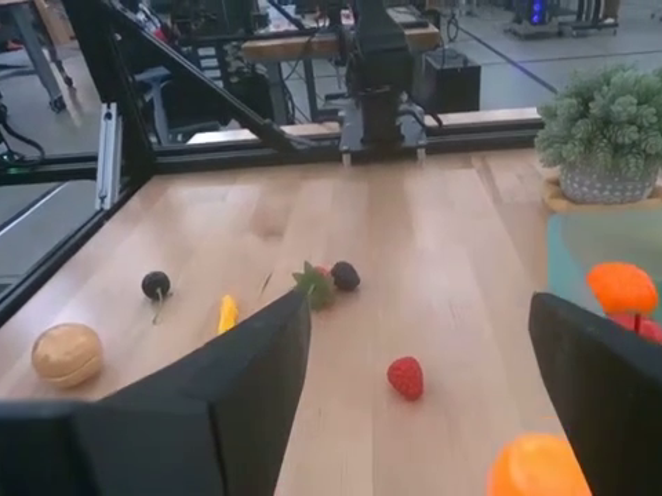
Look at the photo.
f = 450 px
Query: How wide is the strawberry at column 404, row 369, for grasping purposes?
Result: around 2.3 cm
